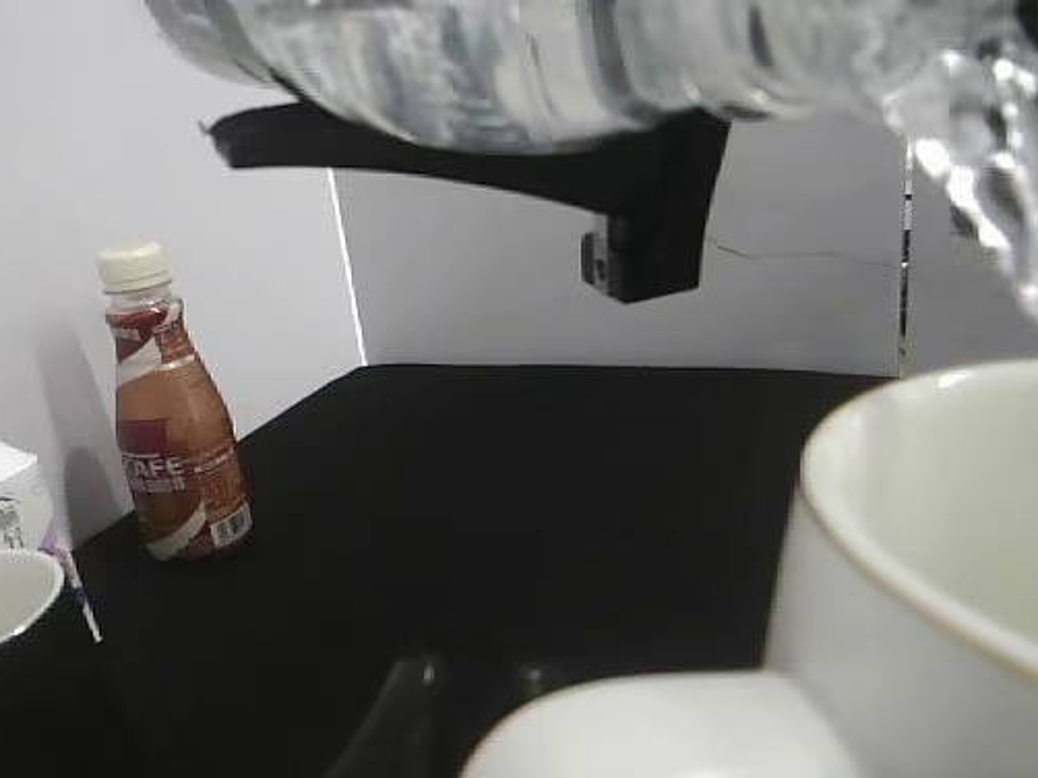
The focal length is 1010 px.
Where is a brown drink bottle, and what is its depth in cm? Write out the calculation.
Location: (174, 425)
Opposite edges: (129, 248), (205, 556)
Span in the image = sqrt((205 - 129)^2 + (556 - 248)^2) = 317 px
Real span: about 15.5 cm
Depth = focal length * real span / span in the image = 1010 * 15.5 / 317 = 49.4 cm
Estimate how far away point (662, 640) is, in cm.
41.2
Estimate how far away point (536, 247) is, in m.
0.729
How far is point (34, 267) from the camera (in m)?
0.533
